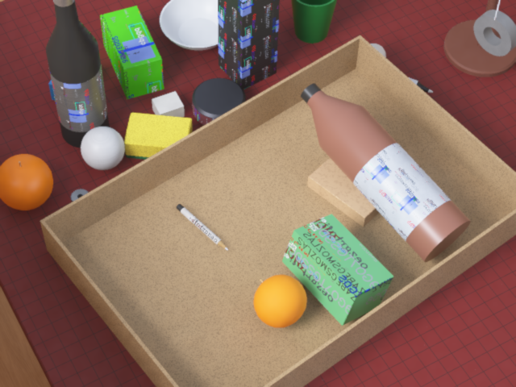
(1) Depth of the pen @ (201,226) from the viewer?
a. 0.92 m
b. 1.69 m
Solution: b
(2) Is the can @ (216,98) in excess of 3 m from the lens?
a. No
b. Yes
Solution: a
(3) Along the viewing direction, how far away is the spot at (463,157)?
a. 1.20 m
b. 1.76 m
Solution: b
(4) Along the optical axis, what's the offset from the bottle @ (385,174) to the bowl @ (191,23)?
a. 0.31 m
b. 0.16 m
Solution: a
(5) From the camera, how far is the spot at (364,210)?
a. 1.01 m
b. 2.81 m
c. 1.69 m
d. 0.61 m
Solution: c
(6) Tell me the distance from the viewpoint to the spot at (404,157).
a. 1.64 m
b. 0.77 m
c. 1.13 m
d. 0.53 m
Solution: a
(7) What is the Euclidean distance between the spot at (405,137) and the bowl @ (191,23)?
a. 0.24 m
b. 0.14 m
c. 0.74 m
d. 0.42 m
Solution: d
